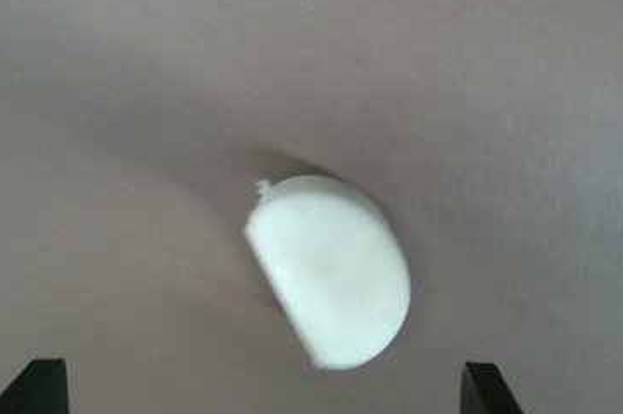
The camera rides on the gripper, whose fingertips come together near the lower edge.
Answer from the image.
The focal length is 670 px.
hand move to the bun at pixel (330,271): 0.018 meters to the right; 0.016 meters up; 0.060 meters forward
